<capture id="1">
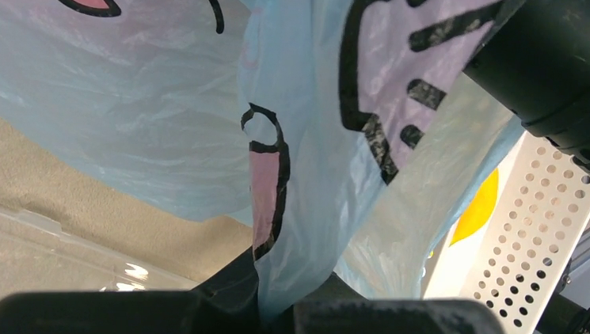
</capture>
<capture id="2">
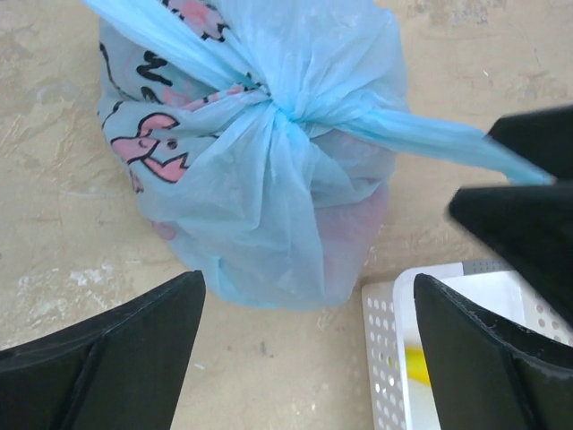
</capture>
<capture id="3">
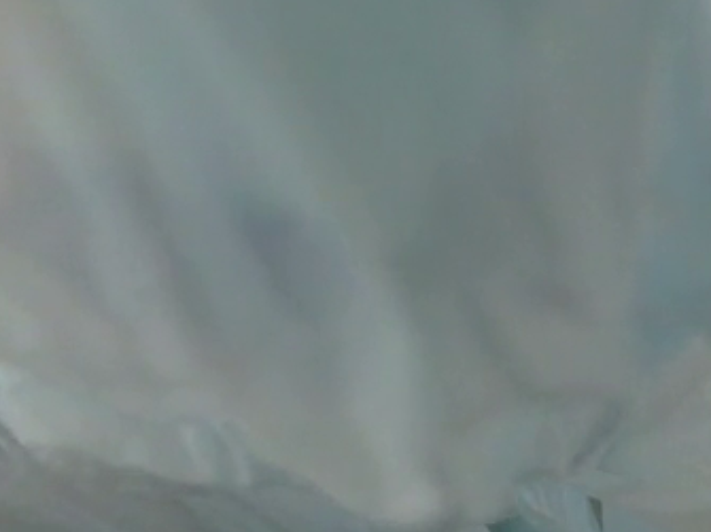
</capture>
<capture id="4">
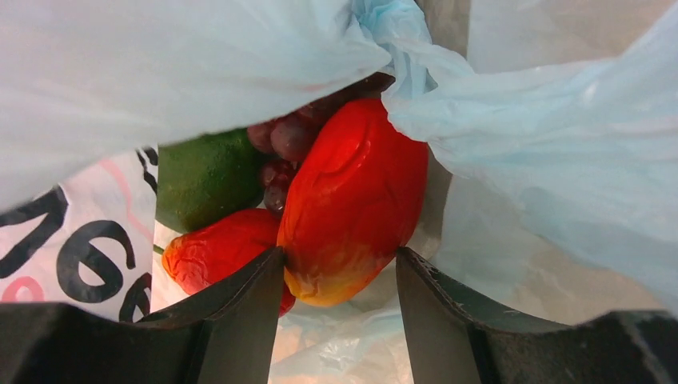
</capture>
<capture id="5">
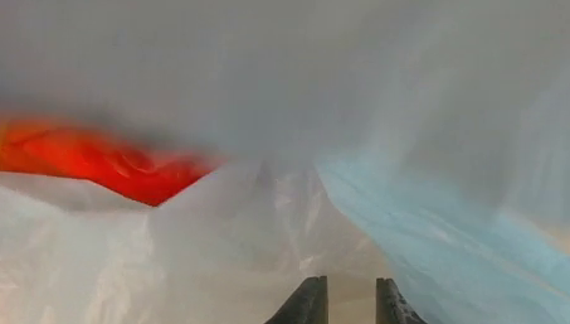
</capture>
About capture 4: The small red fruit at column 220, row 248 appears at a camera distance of 156 millimeters.
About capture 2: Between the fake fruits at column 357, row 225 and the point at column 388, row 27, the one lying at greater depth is the fake fruits at column 357, row 225.
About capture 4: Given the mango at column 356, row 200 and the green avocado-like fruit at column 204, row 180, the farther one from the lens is the green avocado-like fruit.
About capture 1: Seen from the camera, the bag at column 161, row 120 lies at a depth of 189 millimeters.
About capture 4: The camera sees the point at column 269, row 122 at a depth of 153 millimeters.
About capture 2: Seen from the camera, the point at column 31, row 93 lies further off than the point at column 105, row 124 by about 75 millimeters.
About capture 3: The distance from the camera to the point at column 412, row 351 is 145 millimeters.
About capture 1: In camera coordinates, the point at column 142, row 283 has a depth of 218 millimeters.
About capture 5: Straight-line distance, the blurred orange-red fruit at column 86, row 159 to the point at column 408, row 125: 108 millimeters.
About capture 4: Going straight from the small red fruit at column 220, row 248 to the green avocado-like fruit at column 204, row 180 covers 36 millimeters.
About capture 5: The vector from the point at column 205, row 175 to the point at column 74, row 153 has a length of 45 millimeters.
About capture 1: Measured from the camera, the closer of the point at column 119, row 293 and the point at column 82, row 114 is the point at column 119, row 293.
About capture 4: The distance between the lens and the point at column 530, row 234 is 133 millimeters.
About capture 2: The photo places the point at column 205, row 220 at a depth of 231 millimeters.
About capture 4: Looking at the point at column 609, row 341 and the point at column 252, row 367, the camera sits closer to the point at column 609, row 341.
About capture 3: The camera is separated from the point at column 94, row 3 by 147 millimeters.
